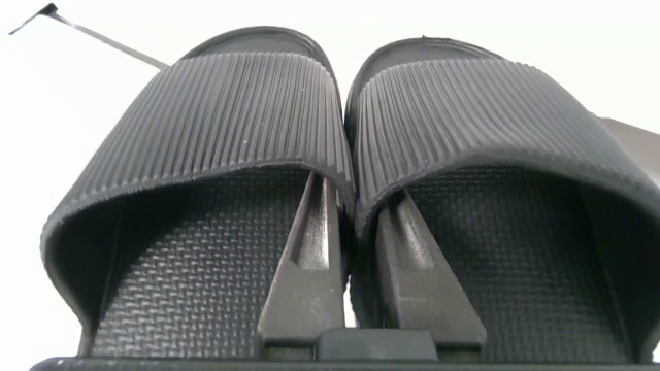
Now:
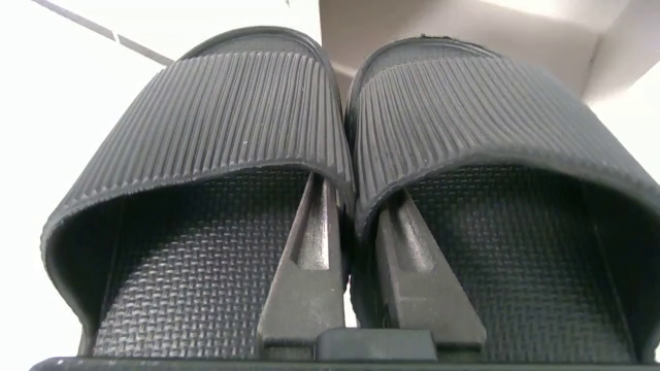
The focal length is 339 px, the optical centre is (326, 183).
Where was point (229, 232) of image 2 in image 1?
moved
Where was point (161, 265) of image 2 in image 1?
moved
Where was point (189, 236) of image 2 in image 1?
moved
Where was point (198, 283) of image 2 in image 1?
moved
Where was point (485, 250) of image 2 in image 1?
moved
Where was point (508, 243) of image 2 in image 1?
moved
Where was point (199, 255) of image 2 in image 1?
moved
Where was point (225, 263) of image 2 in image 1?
moved
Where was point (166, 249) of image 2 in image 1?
moved
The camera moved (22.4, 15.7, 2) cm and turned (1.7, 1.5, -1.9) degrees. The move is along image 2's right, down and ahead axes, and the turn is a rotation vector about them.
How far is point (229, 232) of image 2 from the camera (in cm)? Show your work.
In image 1: it moved, so can't triangulate
Depth by eye ≈ 12.0 cm
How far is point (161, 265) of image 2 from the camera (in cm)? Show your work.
In image 1: it moved, so can't triangulate
Depth by eye ≈ 11.2 cm
